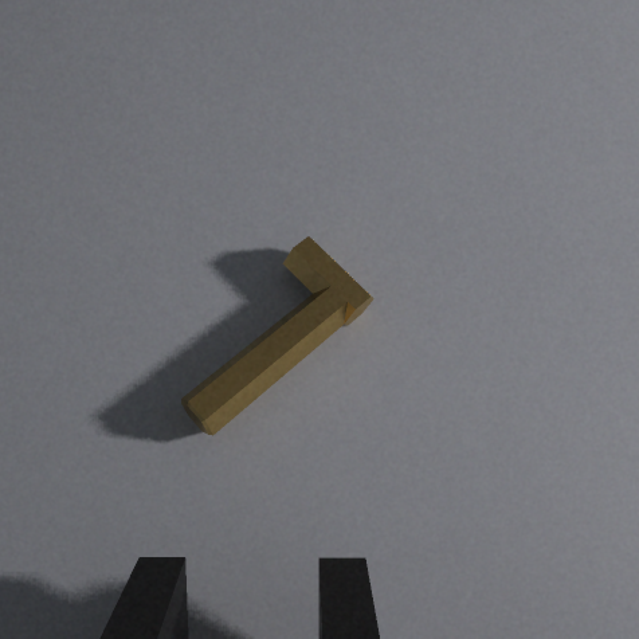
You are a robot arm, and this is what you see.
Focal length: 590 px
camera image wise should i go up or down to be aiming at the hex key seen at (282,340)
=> up
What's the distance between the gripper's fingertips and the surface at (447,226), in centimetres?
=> 8.2 centimetres
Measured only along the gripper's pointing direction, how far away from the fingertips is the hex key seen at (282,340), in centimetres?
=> 2.4 centimetres
